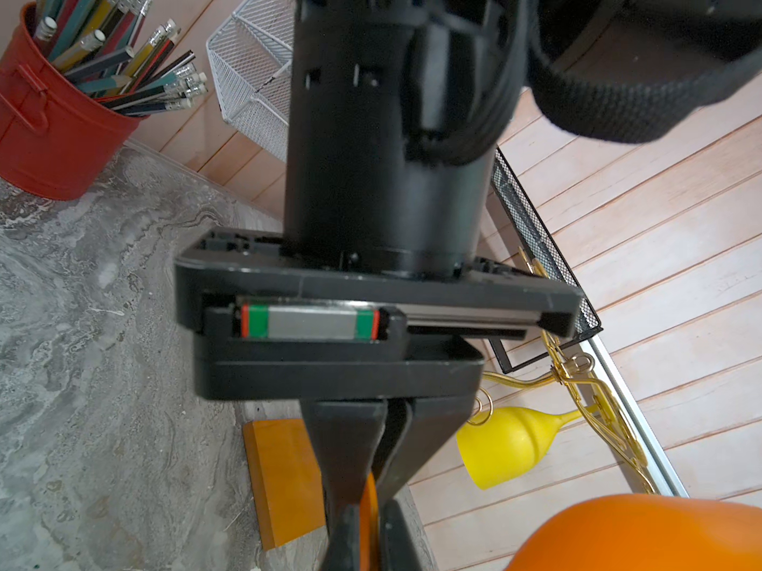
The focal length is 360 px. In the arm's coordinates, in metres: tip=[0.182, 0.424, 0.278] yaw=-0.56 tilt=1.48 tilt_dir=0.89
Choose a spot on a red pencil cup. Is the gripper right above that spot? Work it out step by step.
Red pencil cup: pixel (45, 135)
Where the gripper would land: below the picture
Gap right in the picture ≈ -0.195 m
Gap up in the picture ≈ 0.274 m
Picture right, in the arm's axes = (cos(yaw), sin(yaw)) = (cos(-0.56), sin(-0.56)) = (0.847, -0.531)
Picture up, in the arm's axes = (-sin(yaw), cos(yaw)) = (0.531, 0.847)
Move = gap right × picture right + gap up × picture up = -0.195 × (0.847, -0.531) + 0.274 × (0.531, 0.847) = (-0.020, 0.336) m
New position = tip + move = (0.182, 0.424) + (-0.020, 0.336) = (0.162, 0.760) m
Distance to move = √((-0.020)² + 0.336²) = 0.337 m
Lined up (within 0.02 m)? 0.337 ≥ 0.02, so no
